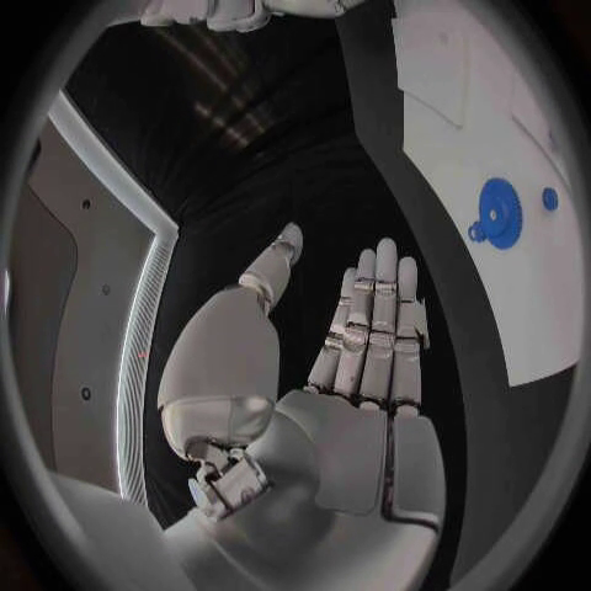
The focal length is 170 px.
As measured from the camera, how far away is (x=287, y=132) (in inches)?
37.46

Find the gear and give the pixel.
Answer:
(495, 213)

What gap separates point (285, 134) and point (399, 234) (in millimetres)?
924

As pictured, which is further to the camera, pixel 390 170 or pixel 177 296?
pixel 177 296

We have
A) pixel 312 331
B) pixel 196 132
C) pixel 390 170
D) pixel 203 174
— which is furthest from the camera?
pixel 203 174

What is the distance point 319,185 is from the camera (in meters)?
0.86

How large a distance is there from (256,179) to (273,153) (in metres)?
0.20

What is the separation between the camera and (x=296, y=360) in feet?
2.19

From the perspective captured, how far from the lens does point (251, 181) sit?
3.645ft

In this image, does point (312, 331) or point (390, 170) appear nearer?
point (390, 170)

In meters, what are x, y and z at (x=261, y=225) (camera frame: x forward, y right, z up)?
(0.937, -0.212, 0.329)

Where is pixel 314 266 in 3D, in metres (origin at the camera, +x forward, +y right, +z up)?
(0.746, 0.073, 0.107)

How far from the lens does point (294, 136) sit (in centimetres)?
97.8

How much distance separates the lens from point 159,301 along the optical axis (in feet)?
4.02

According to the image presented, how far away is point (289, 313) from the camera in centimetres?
73.1

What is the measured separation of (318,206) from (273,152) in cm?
57.3

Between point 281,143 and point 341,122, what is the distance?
43.6 centimetres

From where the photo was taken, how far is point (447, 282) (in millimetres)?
209
